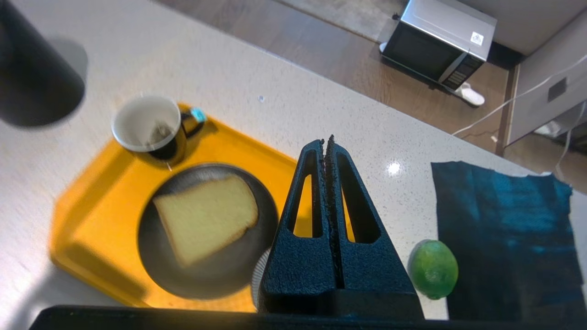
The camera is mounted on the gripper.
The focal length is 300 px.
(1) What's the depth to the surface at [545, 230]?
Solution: Roughly 52.2 cm.
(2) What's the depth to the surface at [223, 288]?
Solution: Roughly 41.0 cm.
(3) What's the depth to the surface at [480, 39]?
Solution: Roughly 154.4 cm.
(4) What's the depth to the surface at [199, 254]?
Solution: Roughly 41.0 cm.
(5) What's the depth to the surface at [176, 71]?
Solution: Roughly 54.8 cm.
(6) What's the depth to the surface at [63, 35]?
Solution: Roughly 54.5 cm.
